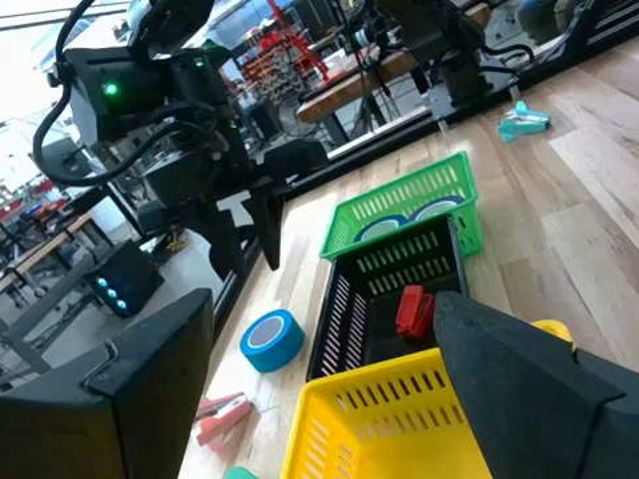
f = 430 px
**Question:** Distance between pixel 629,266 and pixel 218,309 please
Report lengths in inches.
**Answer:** 16.6 inches

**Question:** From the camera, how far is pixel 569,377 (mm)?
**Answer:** 66 millimeters

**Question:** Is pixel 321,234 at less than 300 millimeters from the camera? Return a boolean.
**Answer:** false

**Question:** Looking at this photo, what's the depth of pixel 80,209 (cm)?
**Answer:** 338.2 centimeters

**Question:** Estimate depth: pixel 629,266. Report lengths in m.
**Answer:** 0.303 meters

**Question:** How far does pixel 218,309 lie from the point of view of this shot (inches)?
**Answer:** 21.5 inches

